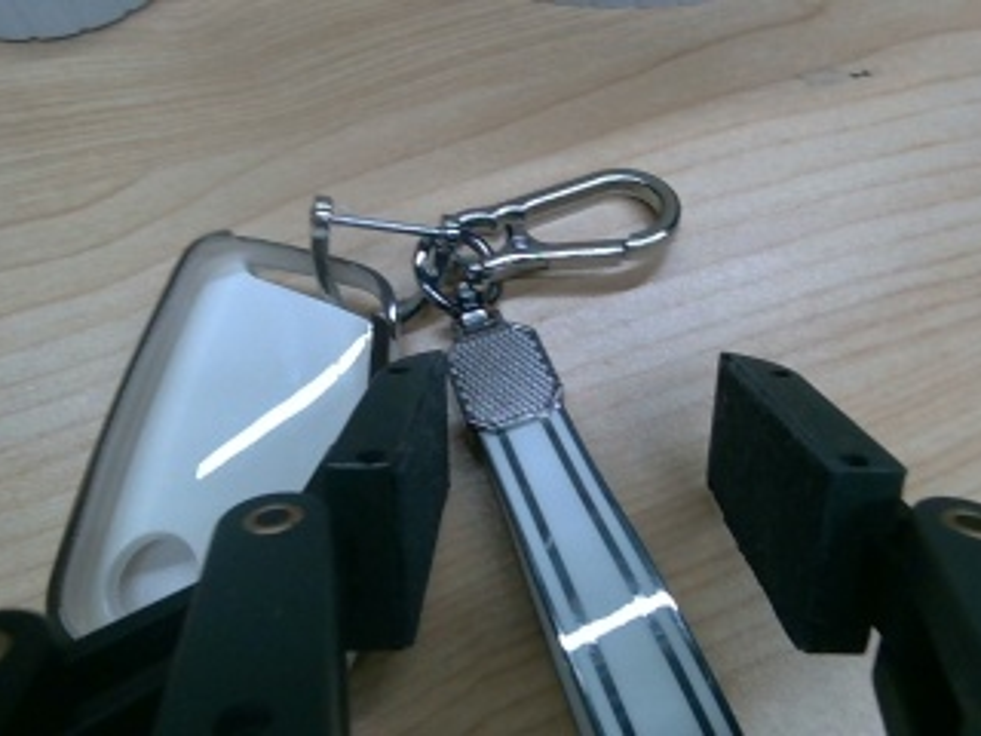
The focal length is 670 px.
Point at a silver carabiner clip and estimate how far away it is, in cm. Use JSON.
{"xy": [525, 253], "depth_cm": 12.1}
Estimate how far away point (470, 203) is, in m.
0.130
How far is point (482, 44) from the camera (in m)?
0.146
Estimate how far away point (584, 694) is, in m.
0.081
